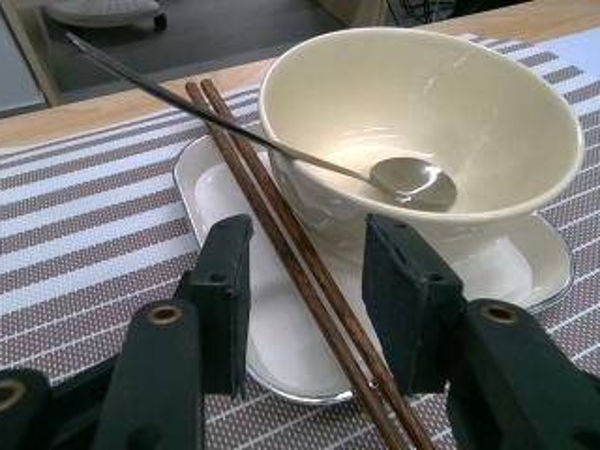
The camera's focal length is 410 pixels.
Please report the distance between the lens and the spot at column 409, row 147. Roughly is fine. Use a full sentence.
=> Seen from the camera, the spot at column 409, row 147 lies at a depth of 22 cm.
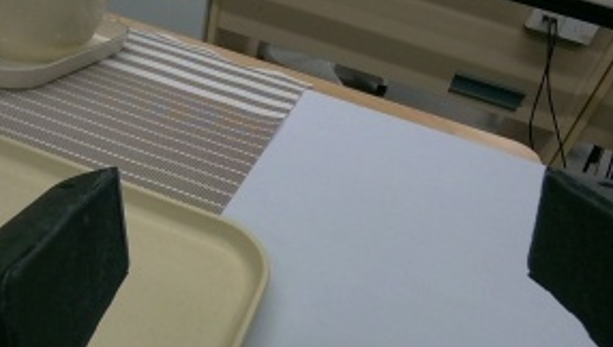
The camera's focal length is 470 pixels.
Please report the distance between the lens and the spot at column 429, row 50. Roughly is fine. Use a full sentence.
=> Seen from the camera, the spot at column 429, row 50 lies at a depth of 139 cm.
